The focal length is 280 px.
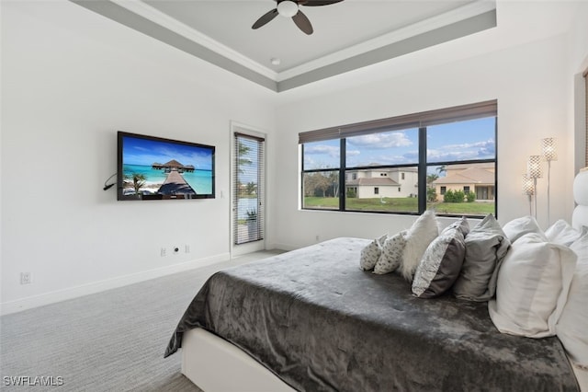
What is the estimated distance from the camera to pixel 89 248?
3180mm

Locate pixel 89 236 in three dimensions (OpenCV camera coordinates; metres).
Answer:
(-2.30, 0.46, 3.19)

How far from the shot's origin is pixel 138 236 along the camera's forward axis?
3602mm

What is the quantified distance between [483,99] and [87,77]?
4.66 m

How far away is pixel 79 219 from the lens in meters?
3.11

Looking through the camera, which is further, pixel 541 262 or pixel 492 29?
pixel 492 29

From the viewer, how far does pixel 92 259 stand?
3195mm

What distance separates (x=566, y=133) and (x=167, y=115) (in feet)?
15.6

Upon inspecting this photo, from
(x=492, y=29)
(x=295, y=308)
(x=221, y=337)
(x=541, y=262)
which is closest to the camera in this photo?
(x=541, y=262)

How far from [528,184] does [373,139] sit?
2084 millimetres

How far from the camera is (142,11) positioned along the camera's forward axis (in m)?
3.04

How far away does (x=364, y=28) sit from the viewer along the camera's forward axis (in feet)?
11.3

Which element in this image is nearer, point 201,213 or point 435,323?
point 435,323

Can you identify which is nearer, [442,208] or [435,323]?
[435,323]

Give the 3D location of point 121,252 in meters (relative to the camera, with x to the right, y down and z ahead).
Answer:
(-2.09, 0.69, 3.44)

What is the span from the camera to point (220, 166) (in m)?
4.60

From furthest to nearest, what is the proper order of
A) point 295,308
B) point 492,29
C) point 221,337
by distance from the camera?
point 492,29
point 221,337
point 295,308

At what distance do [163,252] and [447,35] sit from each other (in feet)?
14.5

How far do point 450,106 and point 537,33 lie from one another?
105 cm

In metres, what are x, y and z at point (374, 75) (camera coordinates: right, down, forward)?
(1.17, -1.74, 4.11)

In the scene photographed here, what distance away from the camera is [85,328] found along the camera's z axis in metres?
2.37

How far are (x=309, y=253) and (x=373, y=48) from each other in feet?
9.55

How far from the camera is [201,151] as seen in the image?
13.9ft
